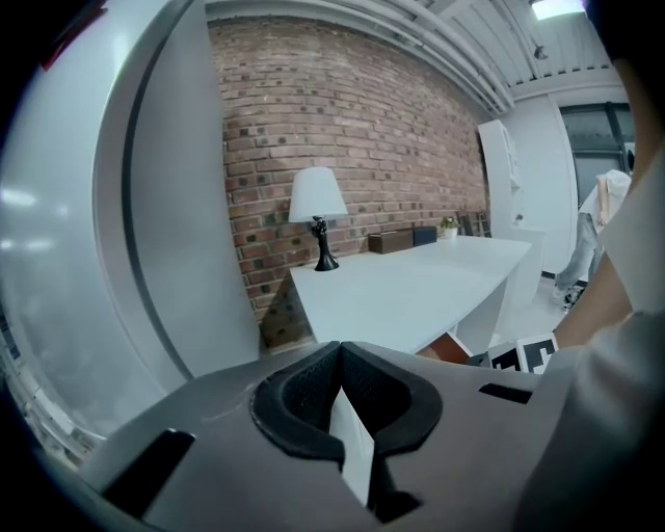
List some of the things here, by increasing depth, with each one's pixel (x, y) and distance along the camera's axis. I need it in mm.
brown chair: [448, 348]; 330 mm
table lamp: [316, 196]; 462 mm
brown wooden box: [388, 242]; 695 mm
dark blue box: [427, 235]; 786 mm
potted green plant: [450, 225]; 852 mm

